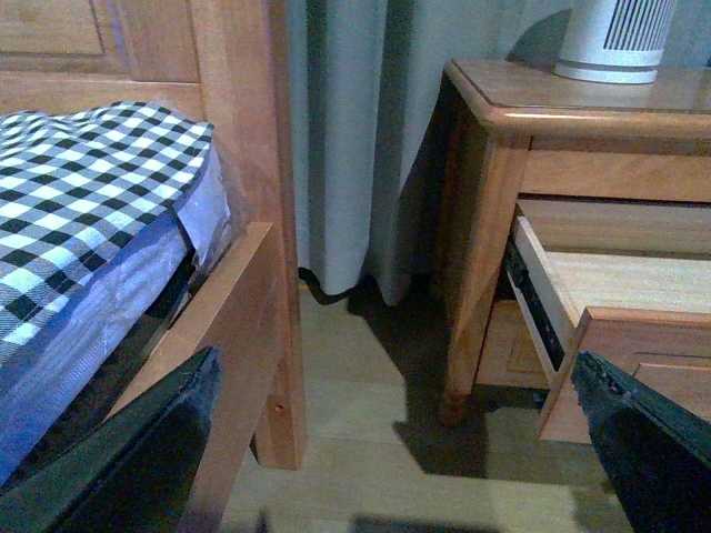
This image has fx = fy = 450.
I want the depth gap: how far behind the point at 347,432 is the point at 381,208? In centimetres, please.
From the viewpoint, the point at 381,208 is farther than the point at 347,432 by approximately 18.7 centimetres.

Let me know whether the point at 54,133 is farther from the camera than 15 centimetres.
yes

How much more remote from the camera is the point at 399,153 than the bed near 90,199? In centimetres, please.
The depth of the point at 399,153 minus the depth of the bed near 90,199 comes out to 53.5 centimetres.

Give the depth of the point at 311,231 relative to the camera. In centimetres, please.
From where the picture was taken, the point at 311,231 is about 92.8 centimetres away.

